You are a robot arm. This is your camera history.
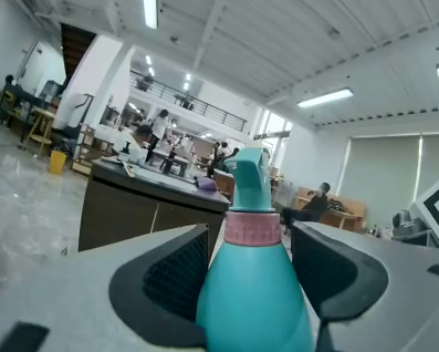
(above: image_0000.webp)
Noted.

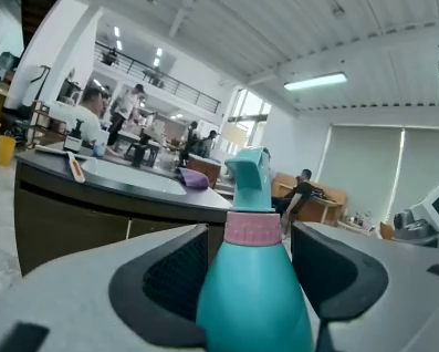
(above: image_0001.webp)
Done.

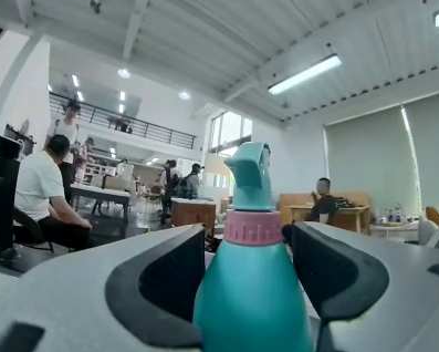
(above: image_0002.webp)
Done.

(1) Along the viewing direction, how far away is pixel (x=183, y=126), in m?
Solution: 5.40
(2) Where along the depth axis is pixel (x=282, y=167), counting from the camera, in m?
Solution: 4.00
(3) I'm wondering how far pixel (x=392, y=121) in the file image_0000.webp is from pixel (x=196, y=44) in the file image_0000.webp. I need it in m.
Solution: 4.32
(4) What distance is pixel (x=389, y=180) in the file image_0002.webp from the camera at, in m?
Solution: 2.13
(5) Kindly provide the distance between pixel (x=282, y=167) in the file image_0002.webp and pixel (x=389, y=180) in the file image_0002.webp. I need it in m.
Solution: 2.39
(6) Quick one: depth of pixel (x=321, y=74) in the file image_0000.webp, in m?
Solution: 2.06
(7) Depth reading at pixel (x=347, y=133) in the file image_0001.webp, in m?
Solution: 3.08
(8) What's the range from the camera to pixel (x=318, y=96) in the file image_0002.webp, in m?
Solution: 2.73
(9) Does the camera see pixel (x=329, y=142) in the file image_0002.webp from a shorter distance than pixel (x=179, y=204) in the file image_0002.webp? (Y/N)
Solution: N
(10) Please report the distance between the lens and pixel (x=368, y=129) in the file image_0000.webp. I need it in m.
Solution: 2.78
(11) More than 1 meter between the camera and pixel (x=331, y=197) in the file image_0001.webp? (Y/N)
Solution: Y
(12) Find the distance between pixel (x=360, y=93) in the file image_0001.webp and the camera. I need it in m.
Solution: 2.23
